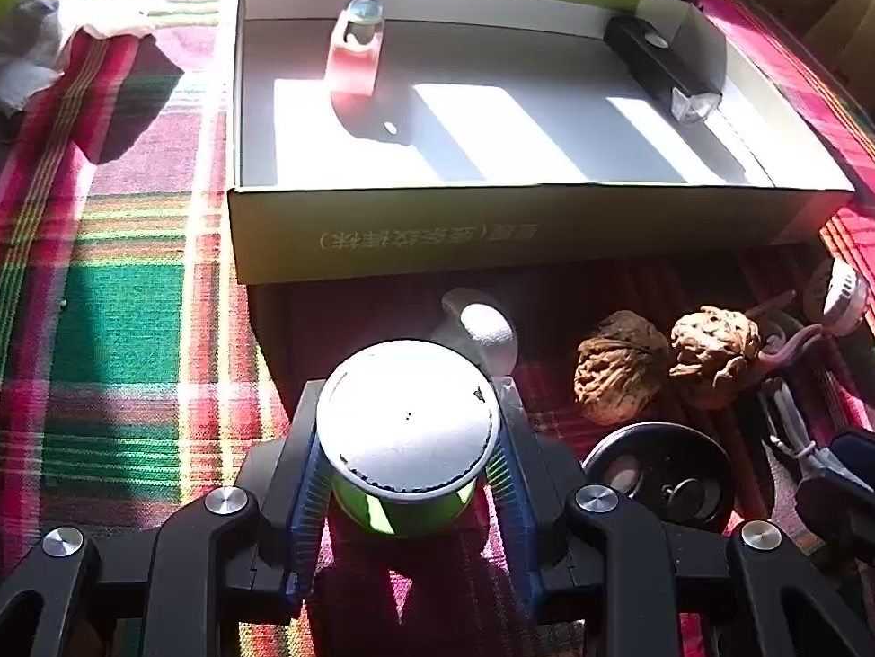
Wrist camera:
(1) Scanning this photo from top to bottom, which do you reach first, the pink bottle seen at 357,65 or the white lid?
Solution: the pink bottle
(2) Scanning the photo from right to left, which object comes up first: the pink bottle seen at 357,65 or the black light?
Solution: the black light
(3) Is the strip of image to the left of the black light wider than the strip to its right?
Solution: yes
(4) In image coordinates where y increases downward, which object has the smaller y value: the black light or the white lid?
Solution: the black light
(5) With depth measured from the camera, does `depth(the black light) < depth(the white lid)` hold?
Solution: no
